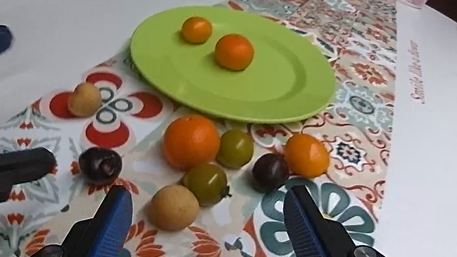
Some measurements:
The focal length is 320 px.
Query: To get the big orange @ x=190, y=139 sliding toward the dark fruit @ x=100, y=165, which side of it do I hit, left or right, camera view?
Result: Right.
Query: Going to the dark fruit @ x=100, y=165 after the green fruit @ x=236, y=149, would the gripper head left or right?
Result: Left.
